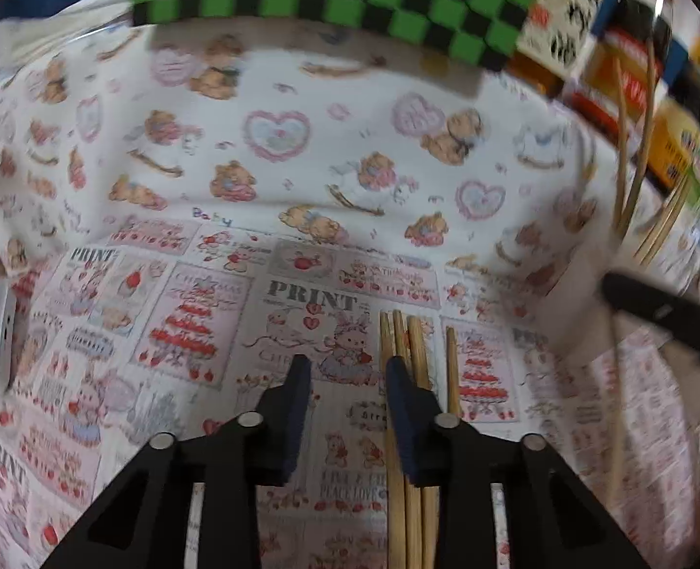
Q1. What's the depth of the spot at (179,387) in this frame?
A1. 12.3 cm

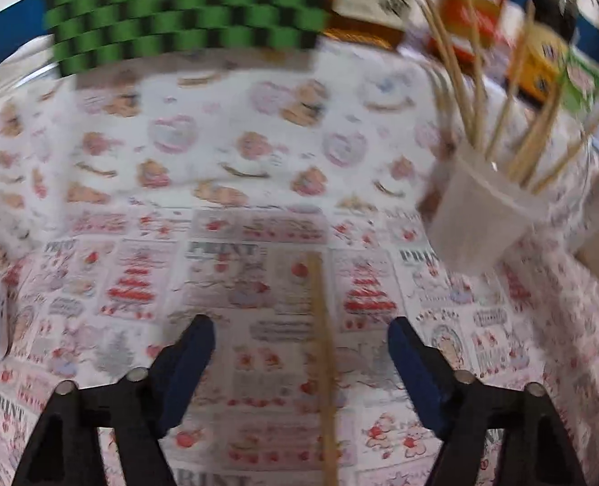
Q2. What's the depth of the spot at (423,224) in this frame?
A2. 26.3 cm

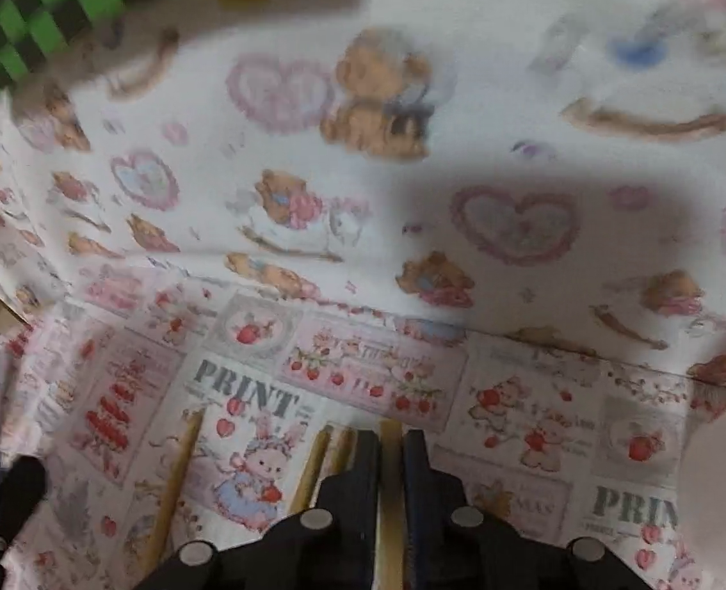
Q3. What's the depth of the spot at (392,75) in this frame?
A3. 7.9 cm

